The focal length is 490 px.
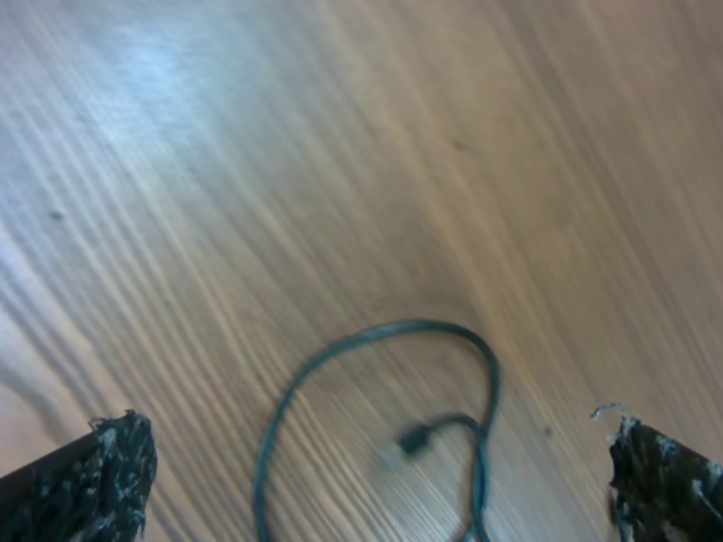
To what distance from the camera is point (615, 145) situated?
0.35m

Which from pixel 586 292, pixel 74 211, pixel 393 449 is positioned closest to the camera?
pixel 74 211

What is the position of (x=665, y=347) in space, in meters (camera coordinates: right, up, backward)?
(0.243, -0.061, -0.373)

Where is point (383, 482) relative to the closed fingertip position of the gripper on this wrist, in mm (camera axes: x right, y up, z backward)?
(9, -99, -212)

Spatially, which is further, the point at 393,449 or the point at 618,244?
the point at 618,244

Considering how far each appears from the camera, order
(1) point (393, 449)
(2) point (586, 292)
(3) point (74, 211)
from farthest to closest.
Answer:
(2) point (586, 292), (1) point (393, 449), (3) point (74, 211)

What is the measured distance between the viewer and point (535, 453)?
34.0 centimetres

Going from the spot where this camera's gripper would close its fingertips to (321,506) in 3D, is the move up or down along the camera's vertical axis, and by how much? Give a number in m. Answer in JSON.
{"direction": "down", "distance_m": 0.109}

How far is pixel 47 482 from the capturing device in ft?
0.23

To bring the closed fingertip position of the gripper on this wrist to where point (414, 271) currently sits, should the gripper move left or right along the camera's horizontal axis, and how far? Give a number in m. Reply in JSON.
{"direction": "right", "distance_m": 0.028}

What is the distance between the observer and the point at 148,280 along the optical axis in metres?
0.26

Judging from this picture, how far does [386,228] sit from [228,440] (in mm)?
152

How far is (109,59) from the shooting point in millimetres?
252

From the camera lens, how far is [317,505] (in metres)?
0.29

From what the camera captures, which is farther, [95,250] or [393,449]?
[393,449]

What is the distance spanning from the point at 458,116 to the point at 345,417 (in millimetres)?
202

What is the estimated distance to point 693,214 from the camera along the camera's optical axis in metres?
0.38

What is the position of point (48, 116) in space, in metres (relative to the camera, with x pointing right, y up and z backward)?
(-0.151, 0.075, -0.246)

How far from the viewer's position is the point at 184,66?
26.2 cm

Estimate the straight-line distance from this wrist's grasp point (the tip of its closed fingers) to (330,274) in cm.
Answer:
19.9

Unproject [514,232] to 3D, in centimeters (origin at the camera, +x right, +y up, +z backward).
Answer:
(10.4, 2.6, -32.6)

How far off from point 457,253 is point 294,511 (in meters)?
0.19

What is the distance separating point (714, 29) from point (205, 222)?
42.0cm

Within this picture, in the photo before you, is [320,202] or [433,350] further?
[433,350]

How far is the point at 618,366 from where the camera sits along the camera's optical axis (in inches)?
14.15

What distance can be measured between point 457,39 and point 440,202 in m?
0.10

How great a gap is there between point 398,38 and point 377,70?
0.081ft
